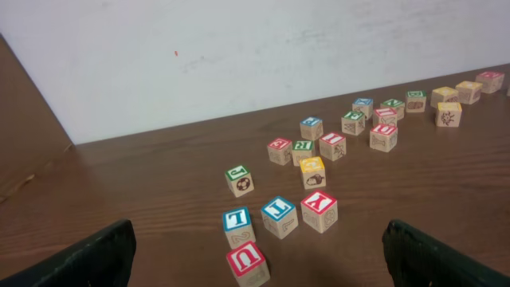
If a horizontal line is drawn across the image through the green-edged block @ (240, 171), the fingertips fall below it.
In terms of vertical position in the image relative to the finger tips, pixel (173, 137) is further up.
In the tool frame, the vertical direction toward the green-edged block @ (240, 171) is down.
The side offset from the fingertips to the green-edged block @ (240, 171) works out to 2.4 cm left.
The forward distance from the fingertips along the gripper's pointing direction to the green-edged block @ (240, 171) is 24.7 cm.
